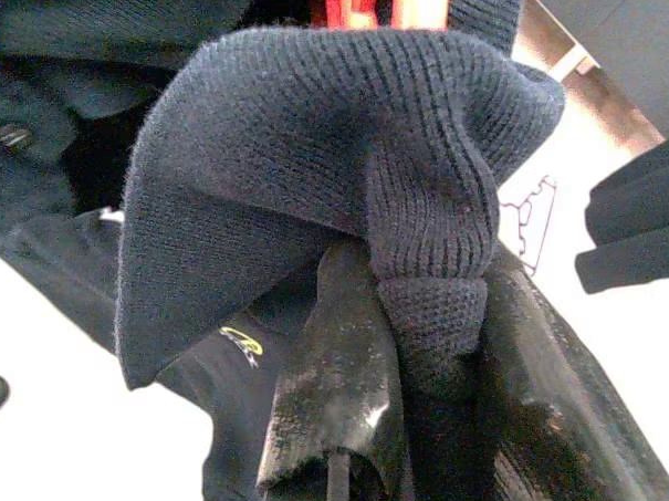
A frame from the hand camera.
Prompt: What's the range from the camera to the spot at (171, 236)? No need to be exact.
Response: 93 millimeters

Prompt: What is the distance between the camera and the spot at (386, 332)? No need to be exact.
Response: 61 millimeters

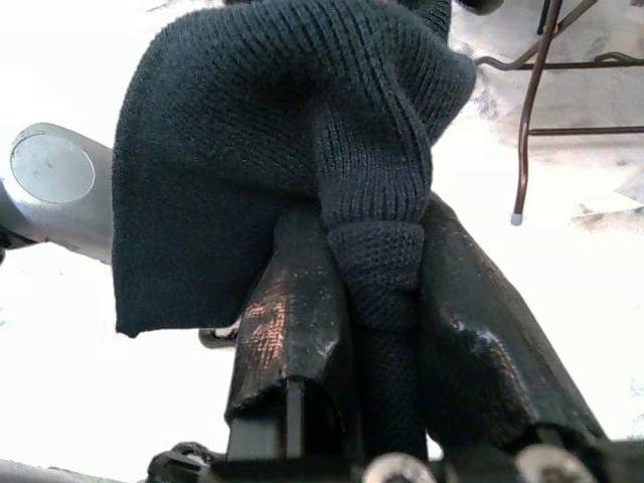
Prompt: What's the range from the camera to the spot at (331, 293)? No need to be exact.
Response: 59 millimeters

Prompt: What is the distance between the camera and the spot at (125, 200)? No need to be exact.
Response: 89 millimeters

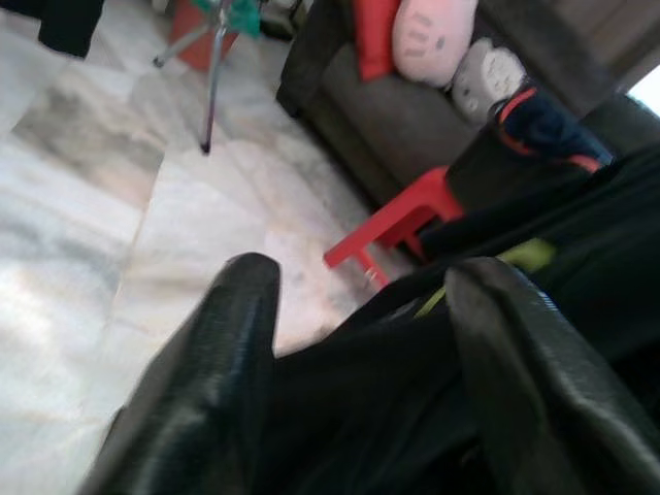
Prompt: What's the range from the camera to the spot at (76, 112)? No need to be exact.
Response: 1009 millimeters

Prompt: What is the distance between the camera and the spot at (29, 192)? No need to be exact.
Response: 827 millimeters

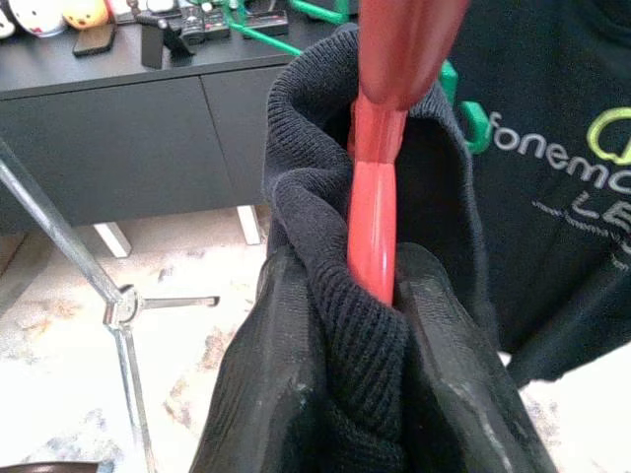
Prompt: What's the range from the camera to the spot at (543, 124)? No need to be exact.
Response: 363 millimeters

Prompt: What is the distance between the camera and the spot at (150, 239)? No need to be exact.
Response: 1116 millimeters

